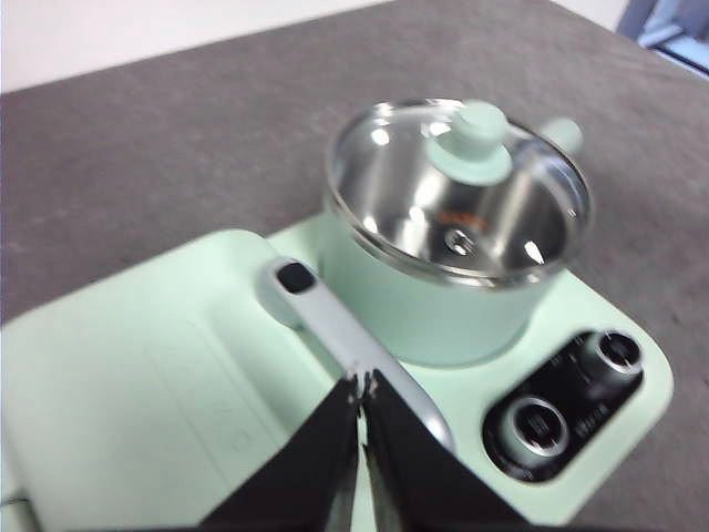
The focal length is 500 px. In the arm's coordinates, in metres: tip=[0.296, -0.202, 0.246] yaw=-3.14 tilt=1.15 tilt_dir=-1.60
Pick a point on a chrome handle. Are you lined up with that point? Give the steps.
Chrome handle: pixel (355, 353)
Going straight down, the gripper lands: below the picture
Offset right in the picture ≈ 0.001 m
Offset up in the picture ≈ 0.075 m
Picture right, in the arm's axes = (cos(yaw), sin(yaw)) = (cos(-3.14), sin(-3.14)) = (-1.000, -0.002)
Picture up, in the arm's axes = (-sin(yaw), cos(yaw)) = (0.002, -1.000)
Move = offset right · picture right + offset up · picture up = 0.001 · (-1.000, -0.002) + 0.075 · (0.002, -1.000) = (-0.001, -0.075) m
Target = tip + move = (0.296, -0.202) + (-0.001, -0.075) = (0.295, -0.277) m
Length of the move = √((-0.001)² + (-0.075)²) = 0.075 m
Lined up (within 0.02 m)? 0.075 ≥ 0.02, so no
